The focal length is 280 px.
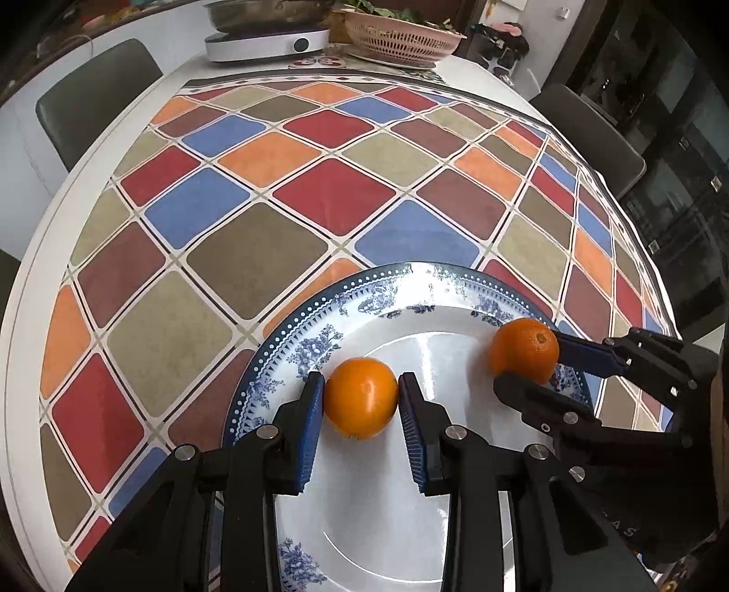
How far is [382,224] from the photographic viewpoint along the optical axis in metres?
0.18

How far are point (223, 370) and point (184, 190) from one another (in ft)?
0.49

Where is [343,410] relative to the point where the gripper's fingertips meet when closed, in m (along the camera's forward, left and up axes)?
(-0.027, 0.007, -0.004)

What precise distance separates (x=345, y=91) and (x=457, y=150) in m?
0.17

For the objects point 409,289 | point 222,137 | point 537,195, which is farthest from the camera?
point 537,195

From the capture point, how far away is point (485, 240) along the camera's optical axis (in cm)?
19.5

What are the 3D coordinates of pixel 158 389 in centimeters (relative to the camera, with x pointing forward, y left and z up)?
(11.6, 10.8, -4.3)

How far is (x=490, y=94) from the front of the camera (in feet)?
1.34

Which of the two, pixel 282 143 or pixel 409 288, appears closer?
pixel 409 288

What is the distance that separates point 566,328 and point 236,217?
0.837 feet

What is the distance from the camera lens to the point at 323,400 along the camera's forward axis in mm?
112

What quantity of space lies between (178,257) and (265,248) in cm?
6.0

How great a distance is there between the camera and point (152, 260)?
0.479 feet

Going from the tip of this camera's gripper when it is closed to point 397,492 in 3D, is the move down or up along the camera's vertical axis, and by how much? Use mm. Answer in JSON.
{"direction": "down", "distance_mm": 53}

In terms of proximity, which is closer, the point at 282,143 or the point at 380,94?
the point at 282,143

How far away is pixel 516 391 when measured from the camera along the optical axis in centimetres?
11.6

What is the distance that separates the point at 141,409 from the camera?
0.11 metres

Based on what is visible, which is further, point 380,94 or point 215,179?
point 380,94

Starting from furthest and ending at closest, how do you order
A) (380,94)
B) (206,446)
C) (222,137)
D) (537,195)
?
(380,94) > (537,195) > (222,137) > (206,446)

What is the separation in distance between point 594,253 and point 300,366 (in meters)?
0.32

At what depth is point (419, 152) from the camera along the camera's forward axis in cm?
23.4

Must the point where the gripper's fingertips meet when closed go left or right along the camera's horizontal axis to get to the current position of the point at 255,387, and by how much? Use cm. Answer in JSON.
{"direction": "left", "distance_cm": 4.7}

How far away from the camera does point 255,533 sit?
0.133 feet

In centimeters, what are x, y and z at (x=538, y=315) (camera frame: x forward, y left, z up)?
(15.6, -11.5, -0.4)

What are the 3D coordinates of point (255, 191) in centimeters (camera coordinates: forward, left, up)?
(18.1, 7.7, 8.6)

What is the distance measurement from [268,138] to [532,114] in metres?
0.58

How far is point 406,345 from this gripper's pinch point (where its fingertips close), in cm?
3.2
